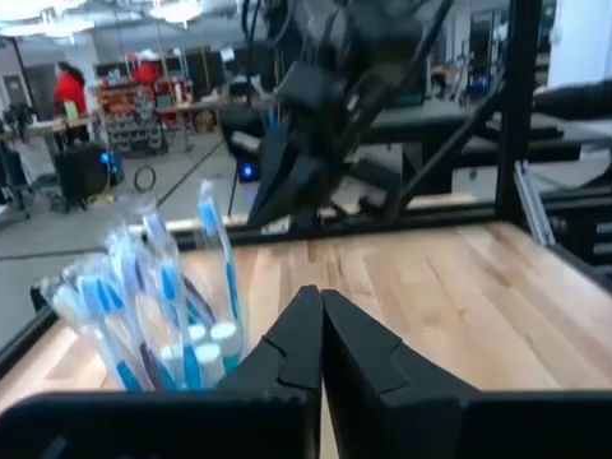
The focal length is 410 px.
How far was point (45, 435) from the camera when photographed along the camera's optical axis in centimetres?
3.5

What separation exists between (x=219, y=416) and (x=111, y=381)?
485mm

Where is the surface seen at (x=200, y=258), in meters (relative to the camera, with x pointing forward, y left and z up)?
(0.728, 0.189, -0.051)

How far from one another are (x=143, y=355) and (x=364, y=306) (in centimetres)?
32.5

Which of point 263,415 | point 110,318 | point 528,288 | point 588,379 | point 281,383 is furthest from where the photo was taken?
point 528,288

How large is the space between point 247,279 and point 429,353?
297 millimetres

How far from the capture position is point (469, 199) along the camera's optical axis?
0.817 meters

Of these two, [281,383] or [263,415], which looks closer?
[263,415]

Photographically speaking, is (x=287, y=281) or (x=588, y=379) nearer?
(x=588, y=379)

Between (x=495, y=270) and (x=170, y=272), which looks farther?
(x=495, y=270)

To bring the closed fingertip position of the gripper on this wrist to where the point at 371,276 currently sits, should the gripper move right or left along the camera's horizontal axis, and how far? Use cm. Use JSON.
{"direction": "right", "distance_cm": 9.4}

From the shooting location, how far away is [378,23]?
34.6 cm

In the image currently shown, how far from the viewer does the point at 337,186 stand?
0.383 metres

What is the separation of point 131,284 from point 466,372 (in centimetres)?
33.5

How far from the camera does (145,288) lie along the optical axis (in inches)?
11.49

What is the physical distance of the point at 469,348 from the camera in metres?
0.458

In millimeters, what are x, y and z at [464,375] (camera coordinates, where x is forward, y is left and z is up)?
(422, -159, -147)

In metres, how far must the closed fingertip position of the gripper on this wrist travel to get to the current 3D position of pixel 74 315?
0.231

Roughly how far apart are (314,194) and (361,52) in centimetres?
12.5

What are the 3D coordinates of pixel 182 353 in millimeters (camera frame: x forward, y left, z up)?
(311, 95, -96)

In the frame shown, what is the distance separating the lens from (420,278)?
0.606 m

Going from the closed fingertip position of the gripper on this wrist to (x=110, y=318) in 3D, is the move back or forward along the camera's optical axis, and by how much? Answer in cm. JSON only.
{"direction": "forward", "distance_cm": 16.6}

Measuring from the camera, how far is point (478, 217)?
771 millimetres

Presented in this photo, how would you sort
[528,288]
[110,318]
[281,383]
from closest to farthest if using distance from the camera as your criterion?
[281,383]
[110,318]
[528,288]

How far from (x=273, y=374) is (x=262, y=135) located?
35.5 cm

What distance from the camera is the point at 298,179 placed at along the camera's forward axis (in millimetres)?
370

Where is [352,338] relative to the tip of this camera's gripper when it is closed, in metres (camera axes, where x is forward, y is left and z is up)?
(-0.033, -0.005, 0.000)
